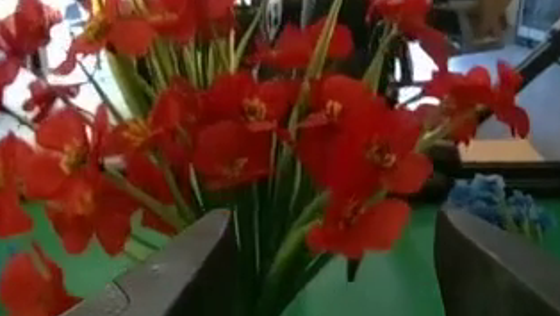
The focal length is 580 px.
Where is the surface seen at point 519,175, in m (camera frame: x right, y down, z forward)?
(0.303, 0.022, 0.727)

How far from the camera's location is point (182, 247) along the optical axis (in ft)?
0.282

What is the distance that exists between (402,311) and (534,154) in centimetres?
38.7

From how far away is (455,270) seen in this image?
9.6 centimetres

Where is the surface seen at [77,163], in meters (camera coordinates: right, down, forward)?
(-0.068, 0.002, 0.196)

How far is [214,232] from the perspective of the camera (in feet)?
0.305

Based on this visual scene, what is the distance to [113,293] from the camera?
2.79 inches

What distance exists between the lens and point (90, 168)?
0.196 m

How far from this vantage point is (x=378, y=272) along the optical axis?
1.882 feet

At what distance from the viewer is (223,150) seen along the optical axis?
198mm

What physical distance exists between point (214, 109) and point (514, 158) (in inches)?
26.68

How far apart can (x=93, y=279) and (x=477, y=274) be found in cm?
53.7

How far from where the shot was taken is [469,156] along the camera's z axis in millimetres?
792

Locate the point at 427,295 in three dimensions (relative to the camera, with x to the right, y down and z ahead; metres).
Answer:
(0.136, 0.127, 0.537)

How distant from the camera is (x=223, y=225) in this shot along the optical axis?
0.316 feet
